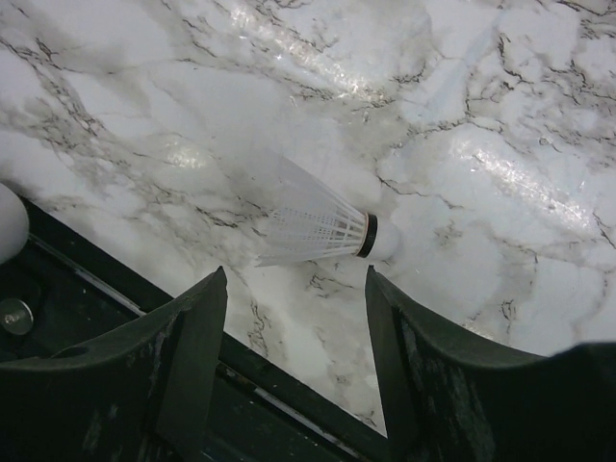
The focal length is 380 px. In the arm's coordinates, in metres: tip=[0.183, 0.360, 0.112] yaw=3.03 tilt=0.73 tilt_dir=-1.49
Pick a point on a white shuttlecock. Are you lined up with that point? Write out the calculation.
White shuttlecock: at (315, 225)
Where the gripper would land if lowered vertically: (325, 241)
Gap right in the image: about -0.006 m
Gap up in the image: about 0.010 m
Image right, in the arm's axes = (cos(yaw), sin(yaw)) = (cos(3.03), sin(3.03)) = (-0.994, 0.111)
Image up, in the arm's axes = (-sin(yaw), cos(yaw)) = (-0.111, -0.994)
Move = gap right * image right + gap up * image up = -0.006 * (-0.994, 0.111) + 0.010 * (-0.111, -0.994) = (0.005, -0.011) m
Target = tip + move = (0.183, 0.360) + (0.005, -0.011) = (0.188, 0.349) m
Distance to move = sqrt(0.005^2 + (-0.011)^2) = 0.012 m
Lined up (within 0.02 m)? 0.012 < 0.02, so yes
